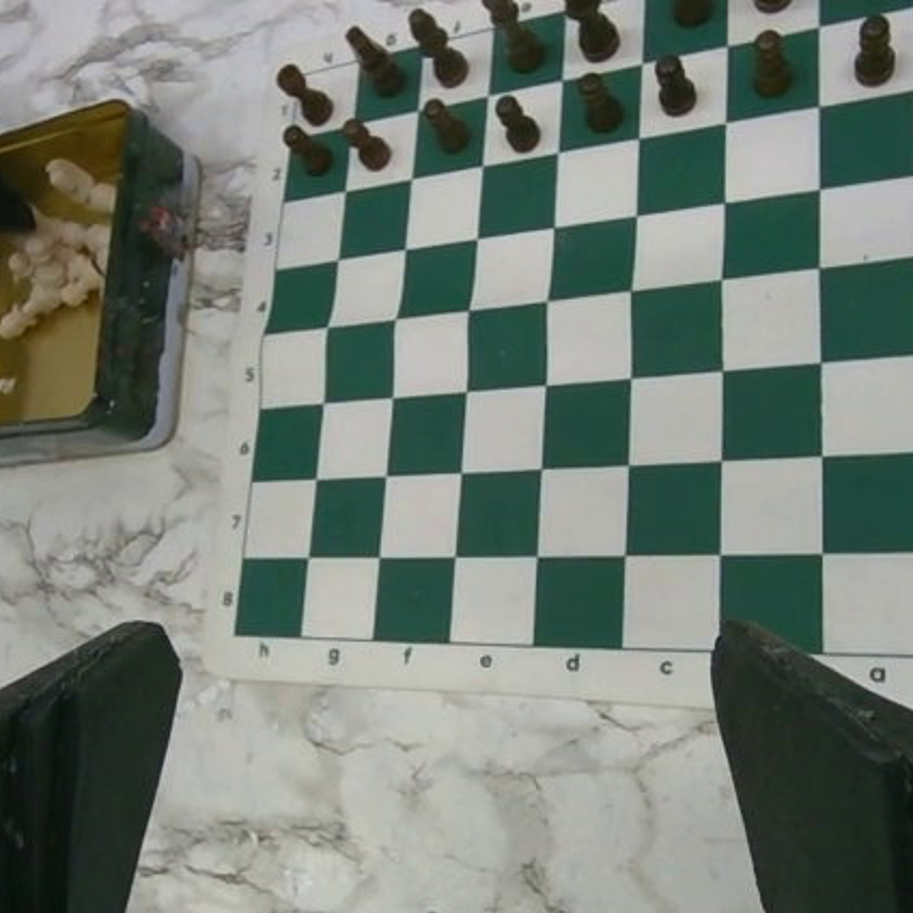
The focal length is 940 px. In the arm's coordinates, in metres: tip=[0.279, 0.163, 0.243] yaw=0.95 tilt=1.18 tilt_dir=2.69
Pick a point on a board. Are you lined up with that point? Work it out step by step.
Board: at (610, 349)
Going straight down, the gripper lands at: (700, 720)
Gap right in the image ≈ -0.025 m
Gap up in the image ≈ 0.152 m
Image right, in the arm's axes = (cos(yaw), sin(yaw)) = (cos(0.95), sin(0.95)) = (0.582, 0.813)
Image up, in the arm's axes = (-sin(yaw), cos(yaw)) = (-0.813, 0.582)
Move = gap right × image right + gap up × image up = -0.025 × (0.582, 0.813) + 0.152 × (-0.813, 0.582) = (-0.138, 0.068) m
Target = tip + move = (0.279, 0.163) + (-0.138, 0.068) = (0.141, 0.231) m
Distance to move = √((-0.138)² + 0.068²) = 0.154 m
Lined up (within 0.02 m)? 0.154 ≥ 0.02, so no
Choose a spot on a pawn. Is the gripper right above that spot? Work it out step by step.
Pawn: at (375, 151)
Going straight down, the gripper lands at: (700, 720)
Gap right in the image ≈ -0.131 m
Gap up in the image ≈ 0.273 m
Image right, in the arm's axes = (cos(yaw), sin(yaw)) = (cos(0.95), sin(0.95)) = (0.582, 0.813)
Image up, in the arm's axes = (-sin(yaw), cos(yaw)) = (-0.813, 0.582)
Move = gap right × image right + gap up × image up = -0.131 × (0.582, 0.813) + 0.273 × (-0.813, 0.582) = (-0.298, 0.052) m
Target = tip + move = (0.279, 0.163) + (-0.298, 0.052) = (-0.019, 0.215) m
Distance to move = √((-0.298)² + 0.052²) = 0.303 m
Lined up (within 0.02 m)? 0.303 ≥ 0.02, so no
